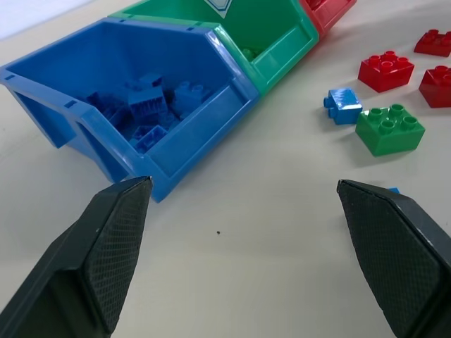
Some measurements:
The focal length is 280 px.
how wide the blue block near <343, 105> is?
(A) 1.8 cm
(B) 3.1 cm
Answer: B
distance camera the blue block near <343, 105>
(A) 23.1 cm
(B) 10.6 cm
Answer: A
